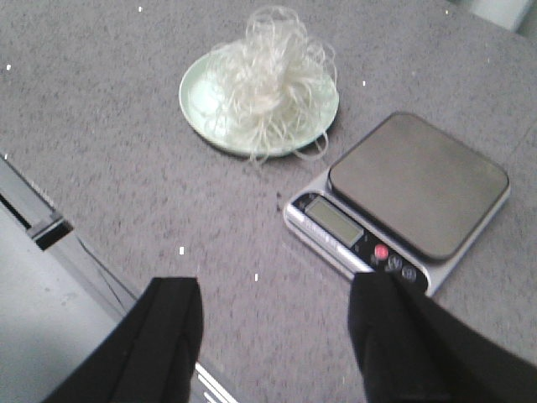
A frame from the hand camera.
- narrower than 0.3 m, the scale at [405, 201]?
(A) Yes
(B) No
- A
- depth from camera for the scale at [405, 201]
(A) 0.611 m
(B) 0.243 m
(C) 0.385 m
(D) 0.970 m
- C
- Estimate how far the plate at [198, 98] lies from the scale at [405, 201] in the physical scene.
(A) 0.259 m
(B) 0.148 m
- A
